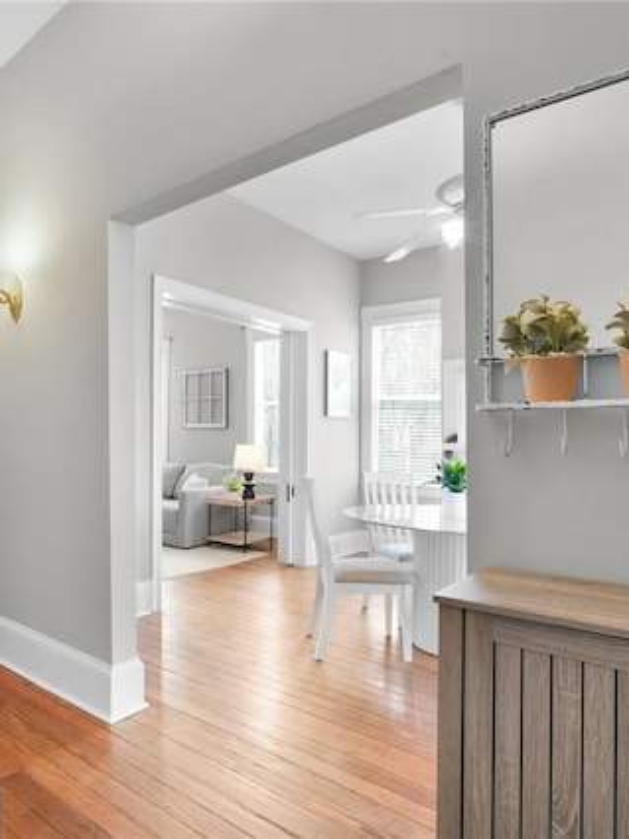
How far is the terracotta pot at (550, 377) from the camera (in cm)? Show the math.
Edges: (520, 372), (579, 372)
Physical size ~ 13.7 cm
Size in pixels = 579 - 520 = 59 px
Focal length ~ 600 px
Depth = focal length * physical size / size in pixels = 600 * 13.7 / 59 = 139.3 cm
